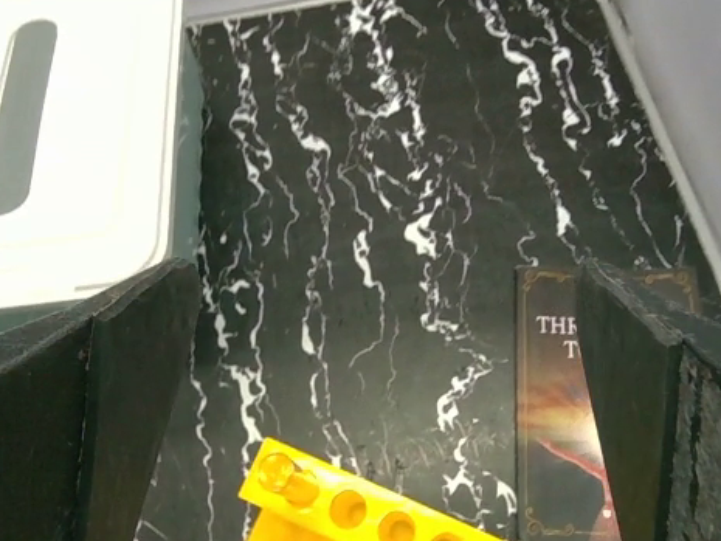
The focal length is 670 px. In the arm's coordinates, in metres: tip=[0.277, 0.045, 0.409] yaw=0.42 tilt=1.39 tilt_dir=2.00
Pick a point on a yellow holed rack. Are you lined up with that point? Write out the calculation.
Yellow holed rack: at (331, 516)
Where the gripper would land if lowered straight down: (432, 485)
Gap right in the image ≈ -0.059 m
Gap up in the image ≈ -0.026 m
Image right, in the arm's axes = (cos(yaw), sin(yaw)) = (cos(0.42), sin(0.42)) = (0.913, 0.408)
Image up, in the arm's axes = (-sin(yaw), cos(yaw)) = (-0.408, 0.913)
Move = gap right * image right + gap up * image up = -0.059 * (0.913, 0.408) + (-0.026) * (-0.408, 0.913) = (-0.043, -0.048) m
Goal = tip + move = (0.277, 0.045) + (-0.043, -0.048) = (0.234, -0.003) m
Distance to move = sqrt((-0.043)^2 + (-0.048)^2) = 0.064 m
Lined up (within 0.02 m)? 0.064 >= 0.02, so no
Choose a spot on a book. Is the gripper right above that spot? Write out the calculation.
Book: at (568, 516)
Where the gripper would land if lowered straight down: (432, 485)
Gap right in the image ≈ 0.096 m
Gap up in the image ≈ -0.023 m
Image right, in the arm's axes = (cos(yaw), sin(yaw)) = (cos(0.42), sin(0.42)) = (0.913, 0.408)
Image up, in the arm's axes = (-sin(yaw), cos(yaw)) = (-0.408, 0.913)
Move = gap right * image right + gap up * image up = 0.096 * (0.913, 0.408) + (-0.023) * (-0.408, 0.913) = (0.097, 0.018) m
Goal = tip + move = (0.277, 0.045) + (0.097, 0.018) = (0.374, 0.063) m
Distance to move = sqrt(0.097^2 + 0.018^2) = 0.099 m
Lined up (within 0.02 m)? 0.099 >= 0.02, so no
